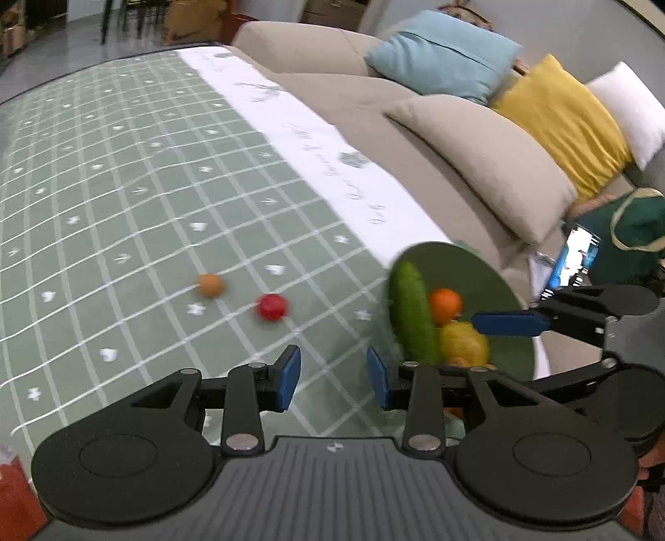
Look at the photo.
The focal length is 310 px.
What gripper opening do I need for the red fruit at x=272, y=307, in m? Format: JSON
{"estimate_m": 0.032}

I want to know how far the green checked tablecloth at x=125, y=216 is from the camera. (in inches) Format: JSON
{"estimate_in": 12.1}

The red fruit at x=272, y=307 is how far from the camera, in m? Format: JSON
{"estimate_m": 0.289}

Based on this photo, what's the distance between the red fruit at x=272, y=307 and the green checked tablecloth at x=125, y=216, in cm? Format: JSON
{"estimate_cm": 22.0}

